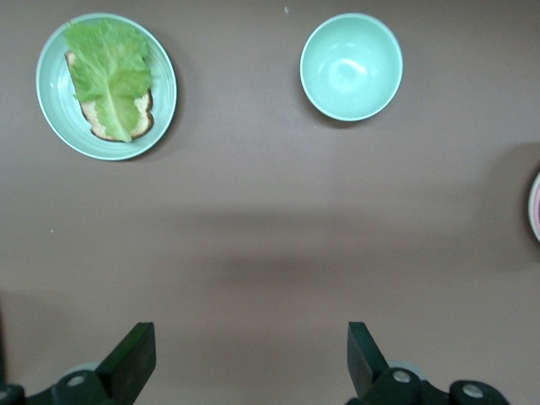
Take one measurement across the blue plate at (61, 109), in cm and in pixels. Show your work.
Physical size ≈ 19.9 cm
Edges: (36, 86), (175, 86)
Apparent size = 175 - 36 = 139 px
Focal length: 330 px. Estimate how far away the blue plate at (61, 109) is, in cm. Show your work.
Depth = focal length × physical size / apparent size = 330 × 19.9 / 139 = 47.2 cm
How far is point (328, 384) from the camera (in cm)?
54.8
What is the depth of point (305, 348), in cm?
53.8
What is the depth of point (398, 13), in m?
0.46
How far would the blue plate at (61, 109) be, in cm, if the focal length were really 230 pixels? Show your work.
Depth = focal length × physical size / apparent size = 230 × 19.9 / 139 = 32.9 cm
